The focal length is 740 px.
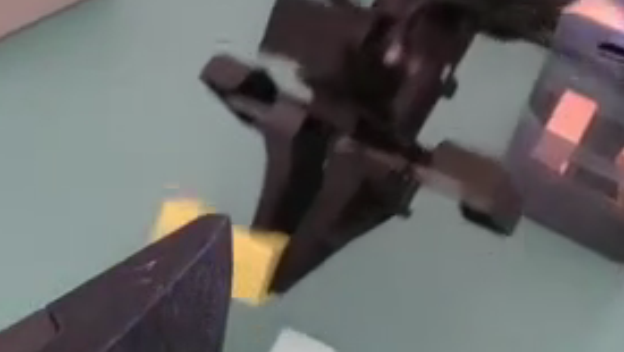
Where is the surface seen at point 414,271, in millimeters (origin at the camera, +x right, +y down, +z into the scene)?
(66, 60, 469)

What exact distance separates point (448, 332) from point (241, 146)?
0.616ft

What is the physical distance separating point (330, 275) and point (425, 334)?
67 millimetres

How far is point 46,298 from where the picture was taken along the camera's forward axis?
40.2cm

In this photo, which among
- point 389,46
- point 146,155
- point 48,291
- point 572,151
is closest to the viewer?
point 389,46

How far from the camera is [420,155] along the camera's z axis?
33.7cm

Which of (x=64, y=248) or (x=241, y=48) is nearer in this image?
(x=64, y=248)

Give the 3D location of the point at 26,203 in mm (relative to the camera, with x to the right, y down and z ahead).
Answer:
(-165, 15, 442)

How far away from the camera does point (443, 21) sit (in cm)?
34.3

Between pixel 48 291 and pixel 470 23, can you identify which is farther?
pixel 48 291

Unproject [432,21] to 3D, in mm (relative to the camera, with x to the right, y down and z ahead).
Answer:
(57, -72, 338)

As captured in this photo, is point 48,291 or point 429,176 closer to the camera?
point 429,176

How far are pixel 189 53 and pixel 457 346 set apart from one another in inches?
11.80

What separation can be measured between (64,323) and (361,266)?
39.2cm

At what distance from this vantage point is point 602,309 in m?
0.48

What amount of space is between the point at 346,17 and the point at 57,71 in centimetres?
28.9

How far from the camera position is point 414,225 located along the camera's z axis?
1.632 ft

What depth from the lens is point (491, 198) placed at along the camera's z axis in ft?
1.03

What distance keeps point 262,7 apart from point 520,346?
14.14 inches

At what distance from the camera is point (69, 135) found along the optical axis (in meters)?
0.49

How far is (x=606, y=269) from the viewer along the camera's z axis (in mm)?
508

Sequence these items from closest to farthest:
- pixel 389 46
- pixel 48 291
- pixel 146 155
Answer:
pixel 389 46
pixel 48 291
pixel 146 155

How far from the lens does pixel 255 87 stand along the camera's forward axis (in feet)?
1.27
